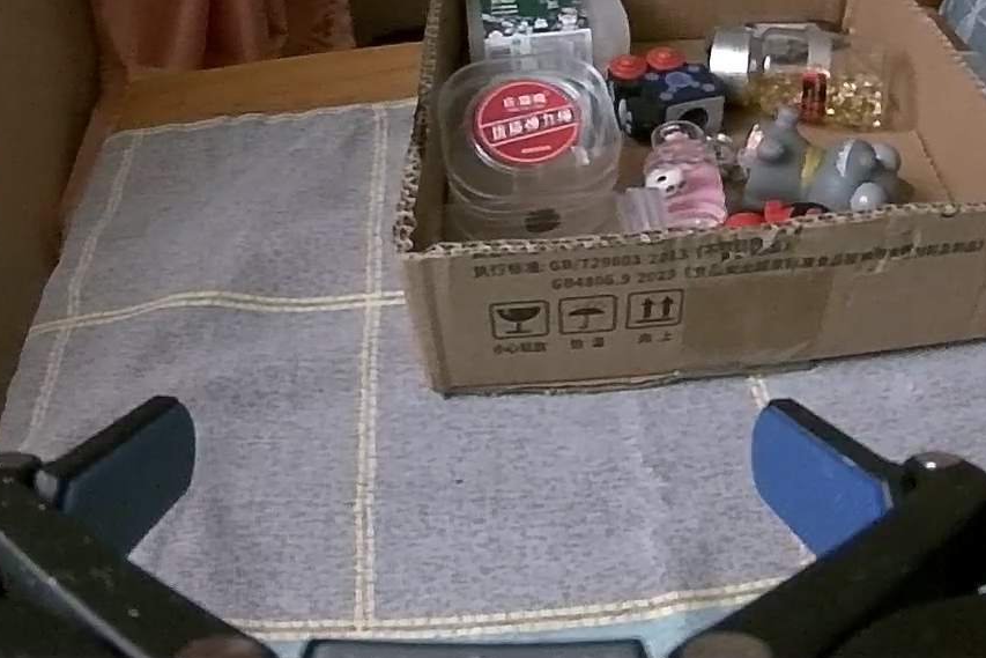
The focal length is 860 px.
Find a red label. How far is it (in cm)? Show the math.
Pixel: (525, 122)
Endpoints: (473, 122), (578, 122)
Apparent size = 578 - 473 = 105 px
True size ≈ 4.3 cm
Depth = focal length × true size / apparent size = 860 × 4.3 / 105 = 35.2 cm
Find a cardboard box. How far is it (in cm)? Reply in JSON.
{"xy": [942, 267], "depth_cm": 28.6}
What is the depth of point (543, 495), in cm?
29.3
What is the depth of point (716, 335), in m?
0.308
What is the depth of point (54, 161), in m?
0.722
